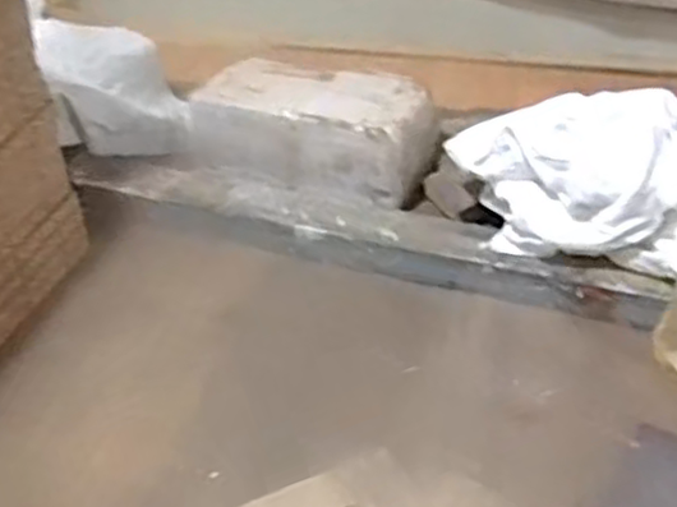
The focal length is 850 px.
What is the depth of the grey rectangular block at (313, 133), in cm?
87.1
